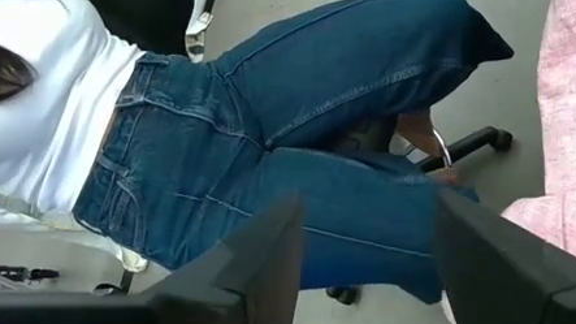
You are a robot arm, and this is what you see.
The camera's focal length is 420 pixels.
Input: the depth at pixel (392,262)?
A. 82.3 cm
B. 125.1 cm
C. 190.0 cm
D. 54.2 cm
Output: D
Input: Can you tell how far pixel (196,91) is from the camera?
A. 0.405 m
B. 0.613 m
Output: B
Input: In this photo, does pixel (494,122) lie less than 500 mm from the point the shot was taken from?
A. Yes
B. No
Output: B
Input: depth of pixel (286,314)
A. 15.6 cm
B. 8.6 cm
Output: B
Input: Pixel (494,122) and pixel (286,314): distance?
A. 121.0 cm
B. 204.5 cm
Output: A
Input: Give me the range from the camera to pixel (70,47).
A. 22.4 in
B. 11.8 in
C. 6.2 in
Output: A
